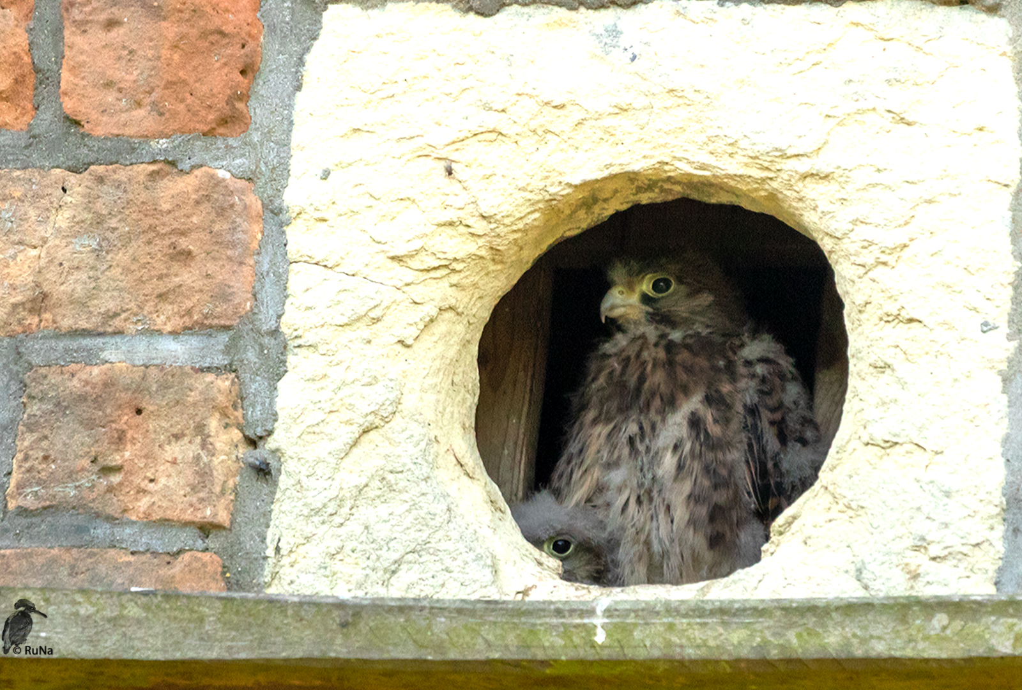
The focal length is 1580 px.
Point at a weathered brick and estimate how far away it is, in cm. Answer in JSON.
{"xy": [130, 444], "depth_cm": 72.4}
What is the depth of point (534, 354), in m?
0.963
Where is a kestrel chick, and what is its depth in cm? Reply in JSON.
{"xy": [684, 429], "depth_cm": 90.0}
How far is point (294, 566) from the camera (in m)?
0.707
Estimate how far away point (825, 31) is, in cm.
71.5
